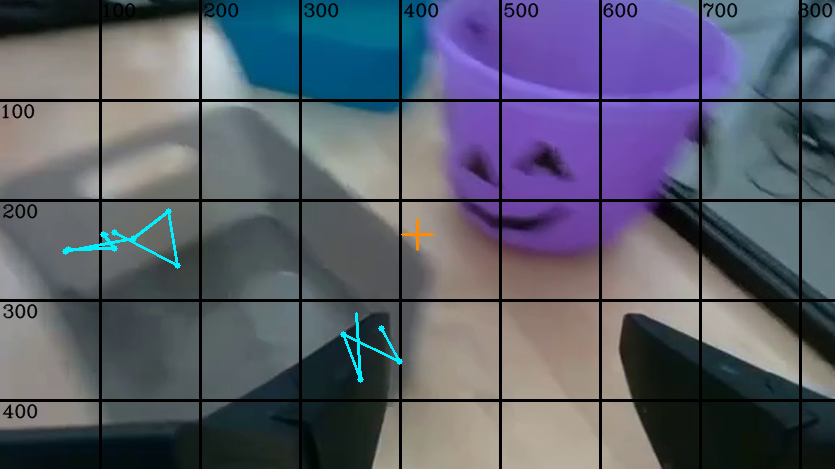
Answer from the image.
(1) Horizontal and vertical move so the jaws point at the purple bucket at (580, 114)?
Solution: 4.3 centimeters right / 4.0 centimeters up
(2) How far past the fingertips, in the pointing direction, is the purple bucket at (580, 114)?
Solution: ~13.1 centimeters
